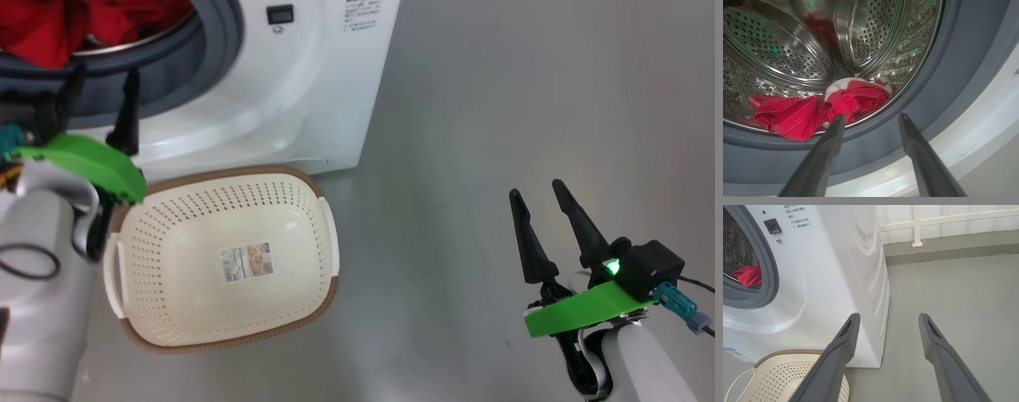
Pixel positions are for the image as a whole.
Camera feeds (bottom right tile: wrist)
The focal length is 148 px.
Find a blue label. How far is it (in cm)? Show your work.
Pixel: (734, 354)
Edges: (725, 347), (749, 363)
Apparent size = √((749 − 725)² + (363 − 347)²) = 29 px
Actual size ≈ 10.6 cm
Distance = focal length × actual size / apparent size = 148 × 10.6 / 29 = 54.1 cm
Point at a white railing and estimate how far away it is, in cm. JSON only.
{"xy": [962, 217], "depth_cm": 94.4}
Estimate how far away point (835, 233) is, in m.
0.231
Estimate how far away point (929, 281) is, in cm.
83.7
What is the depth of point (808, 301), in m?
0.300
